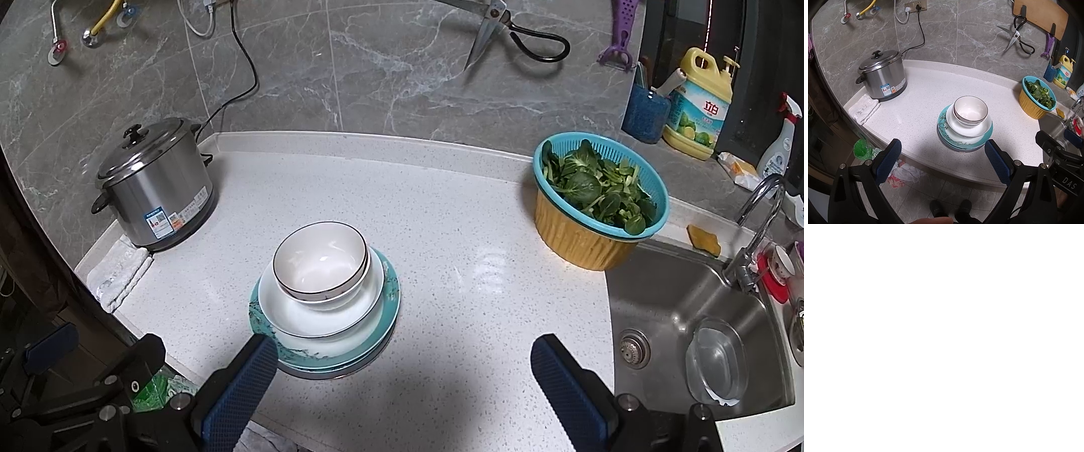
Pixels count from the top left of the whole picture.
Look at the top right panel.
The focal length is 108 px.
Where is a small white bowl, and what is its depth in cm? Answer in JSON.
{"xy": [970, 109], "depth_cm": 45.6}
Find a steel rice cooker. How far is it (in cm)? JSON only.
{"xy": [882, 75], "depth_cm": 51.0}
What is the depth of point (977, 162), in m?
0.388
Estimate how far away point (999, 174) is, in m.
0.073
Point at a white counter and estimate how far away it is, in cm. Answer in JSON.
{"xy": [920, 96], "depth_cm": 65.9}
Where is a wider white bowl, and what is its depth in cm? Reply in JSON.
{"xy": [973, 131], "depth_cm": 43.1}
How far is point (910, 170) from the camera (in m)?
1.211
